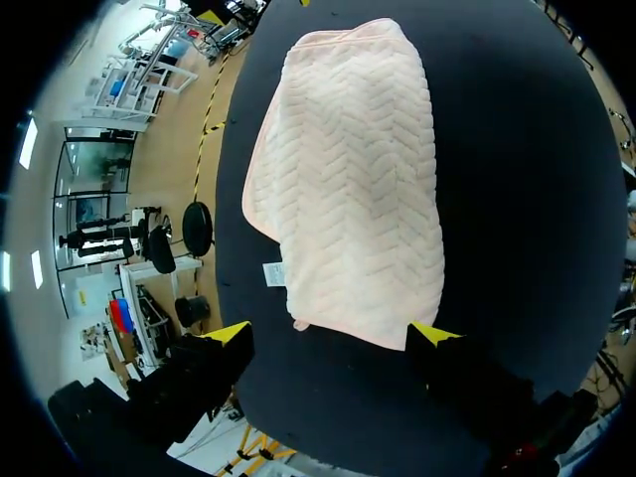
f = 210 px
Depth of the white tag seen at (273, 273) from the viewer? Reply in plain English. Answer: The white tag seen at (273, 273) sits 10.2 inches from the camera.
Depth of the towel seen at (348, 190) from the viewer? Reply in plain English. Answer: The towel seen at (348, 190) sits 7.3 inches from the camera.
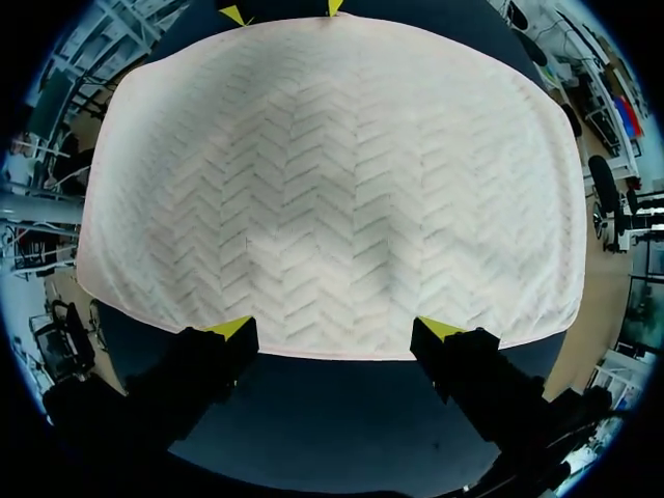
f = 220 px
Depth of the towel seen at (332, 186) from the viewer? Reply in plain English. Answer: The towel seen at (332, 186) sits 6.0 inches from the camera.
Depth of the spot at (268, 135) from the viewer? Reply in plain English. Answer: The spot at (268, 135) sits 6.1 inches from the camera.
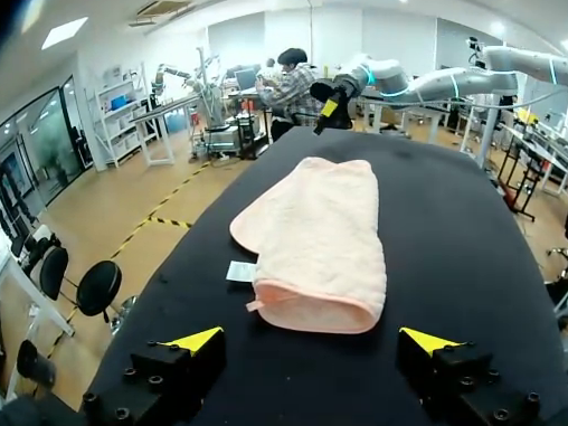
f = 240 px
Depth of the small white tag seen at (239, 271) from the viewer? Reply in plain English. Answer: The small white tag seen at (239, 271) sits 12.3 inches from the camera.
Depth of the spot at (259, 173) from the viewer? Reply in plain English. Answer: The spot at (259, 173) sits 22.4 inches from the camera.
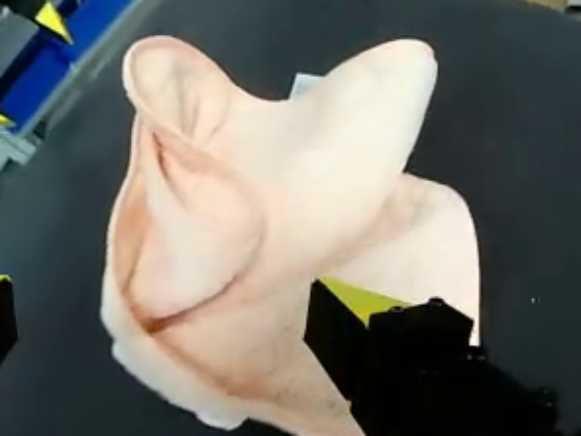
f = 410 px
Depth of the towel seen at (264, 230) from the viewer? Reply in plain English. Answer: The towel seen at (264, 230) sits 7.7 inches from the camera.
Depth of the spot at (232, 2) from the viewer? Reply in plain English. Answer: The spot at (232, 2) sits 18.2 inches from the camera.
